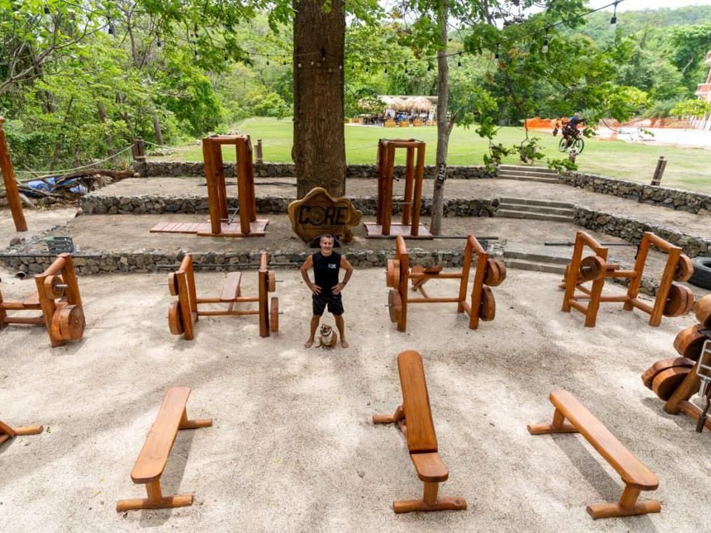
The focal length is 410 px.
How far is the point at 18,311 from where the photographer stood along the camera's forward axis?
6993 millimetres

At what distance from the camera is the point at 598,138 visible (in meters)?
29.6

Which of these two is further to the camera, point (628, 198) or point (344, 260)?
point (628, 198)

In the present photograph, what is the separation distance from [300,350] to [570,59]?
6957mm

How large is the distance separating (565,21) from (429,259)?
198 inches

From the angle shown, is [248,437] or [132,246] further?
[132,246]

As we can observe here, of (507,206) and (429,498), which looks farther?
(507,206)

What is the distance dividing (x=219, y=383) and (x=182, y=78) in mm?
23525

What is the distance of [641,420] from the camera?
5.09 metres

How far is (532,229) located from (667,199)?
16.0ft

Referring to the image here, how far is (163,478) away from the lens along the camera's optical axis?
13.0ft

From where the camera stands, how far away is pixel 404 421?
15.2 ft

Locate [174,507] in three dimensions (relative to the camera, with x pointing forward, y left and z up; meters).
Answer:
(3.62, 1.63, -2.16)

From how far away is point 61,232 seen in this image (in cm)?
1043

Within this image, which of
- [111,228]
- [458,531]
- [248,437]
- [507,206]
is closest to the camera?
[458,531]

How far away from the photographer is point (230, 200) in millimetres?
12994

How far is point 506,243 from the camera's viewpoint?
1054 cm

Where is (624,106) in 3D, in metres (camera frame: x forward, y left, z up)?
(7.49, -4.69, 2.81)

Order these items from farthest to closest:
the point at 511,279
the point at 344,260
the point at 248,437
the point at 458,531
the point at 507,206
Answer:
the point at 507,206, the point at 511,279, the point at 344,260, the point at 248,437, the point at 458,531

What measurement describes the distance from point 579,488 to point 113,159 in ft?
82.2

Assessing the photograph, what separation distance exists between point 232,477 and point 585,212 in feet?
40.2

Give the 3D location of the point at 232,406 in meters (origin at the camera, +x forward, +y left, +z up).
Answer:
(4.99, 1.51, -1.71)

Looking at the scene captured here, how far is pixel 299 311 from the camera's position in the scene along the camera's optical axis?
7430mm
